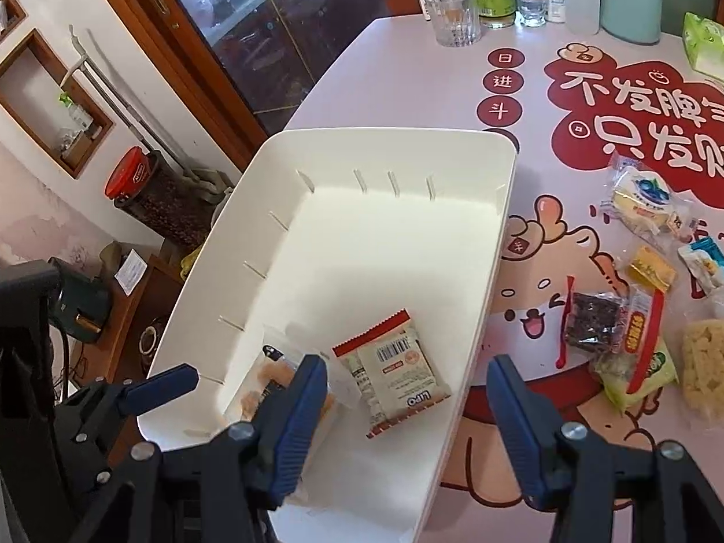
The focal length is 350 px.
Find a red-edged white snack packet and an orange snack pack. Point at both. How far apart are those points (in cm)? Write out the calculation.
Red-edged white snack packet: pixel (391, 372), depth ≈ 25.7 cm
Orange snack pack: pixel (266, 381), depth ≈ 24.4 cm
Gap across the image ≈ 9.5 cm
Depth gap = 25.7 - 24.4 = 1.3 cm
Distance = √(gap across the image² + depth gap²) = √(9.5² + 1.3²) = 9.6 cm
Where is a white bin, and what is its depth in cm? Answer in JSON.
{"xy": [266, 196], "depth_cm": 33.0}
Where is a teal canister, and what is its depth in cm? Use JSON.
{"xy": [631, 5], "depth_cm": 34.5}
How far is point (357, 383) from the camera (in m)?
0.257
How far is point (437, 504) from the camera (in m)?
0.217
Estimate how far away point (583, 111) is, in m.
0.351
